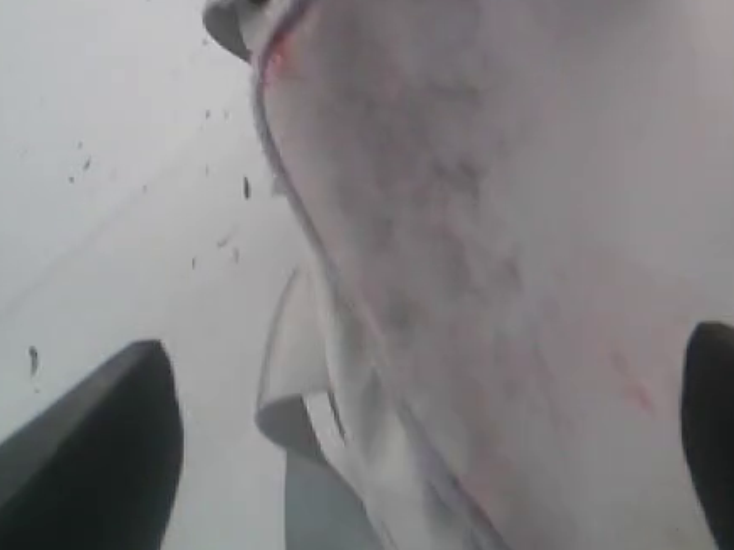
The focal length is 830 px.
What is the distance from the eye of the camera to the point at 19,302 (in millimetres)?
358

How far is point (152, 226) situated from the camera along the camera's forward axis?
13.44 inches

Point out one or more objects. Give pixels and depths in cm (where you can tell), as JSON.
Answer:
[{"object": "grubby cream duffel bag", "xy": [577, 130]}, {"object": "grey strap", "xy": [311, 501], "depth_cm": 30.6}, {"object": "white table", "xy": [21, 80], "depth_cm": 37.3}]

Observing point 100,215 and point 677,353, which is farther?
point 100,215

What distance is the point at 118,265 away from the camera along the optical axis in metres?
0.34

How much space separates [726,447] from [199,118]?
0.27 meters

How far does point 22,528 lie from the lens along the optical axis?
83 millimetres

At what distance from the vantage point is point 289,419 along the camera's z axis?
1.024 ft

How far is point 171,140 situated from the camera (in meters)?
0.34

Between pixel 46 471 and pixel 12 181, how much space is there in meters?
0.31

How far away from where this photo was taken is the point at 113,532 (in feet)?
0.34

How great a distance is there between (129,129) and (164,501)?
0.26 metres

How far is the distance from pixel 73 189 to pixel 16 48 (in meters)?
0.08

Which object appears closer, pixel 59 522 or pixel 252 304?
pixel 59 522

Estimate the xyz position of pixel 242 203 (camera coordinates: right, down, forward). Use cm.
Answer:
(-4.9, -2.8, 32.9)

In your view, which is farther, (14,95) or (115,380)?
(14,95)

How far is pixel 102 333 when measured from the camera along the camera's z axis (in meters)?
0.34

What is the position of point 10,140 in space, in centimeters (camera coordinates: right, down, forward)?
(-15.6, -5.9, 37.1)
